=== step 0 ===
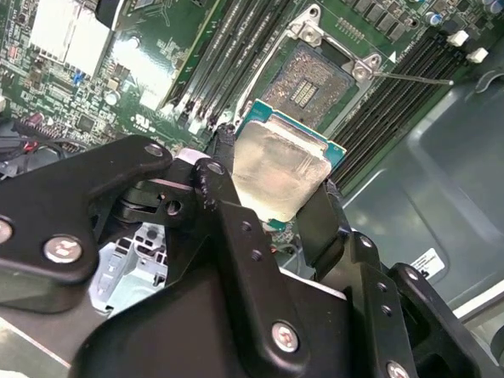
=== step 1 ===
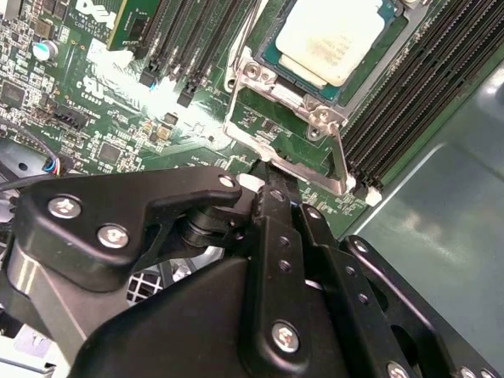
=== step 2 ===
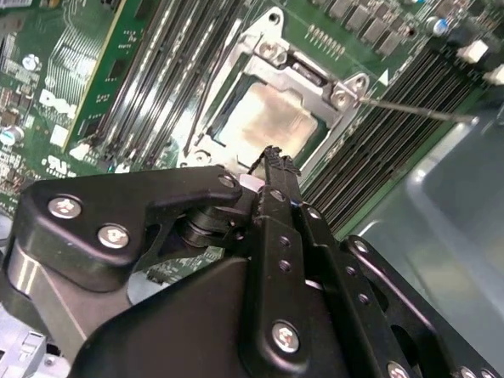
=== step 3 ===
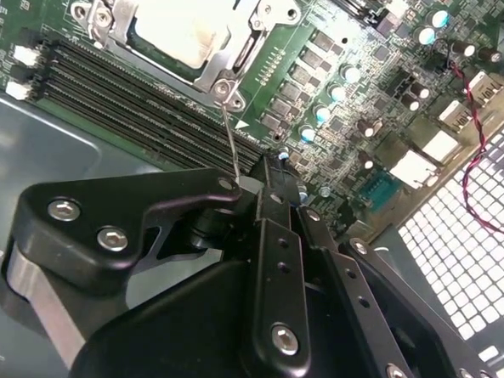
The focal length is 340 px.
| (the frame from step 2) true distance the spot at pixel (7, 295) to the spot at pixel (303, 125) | 14.9 centimetres. |
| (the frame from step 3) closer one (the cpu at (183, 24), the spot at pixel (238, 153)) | The cpu at (183, 24). |
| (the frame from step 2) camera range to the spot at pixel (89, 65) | 17.1 centimetres. |
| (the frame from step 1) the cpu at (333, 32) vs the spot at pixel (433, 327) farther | The cpu at (333, 32). |
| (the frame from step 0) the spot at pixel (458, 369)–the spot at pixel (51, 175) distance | 10.9 centimetres. |
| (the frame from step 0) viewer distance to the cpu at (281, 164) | 14.3 centimetres. |
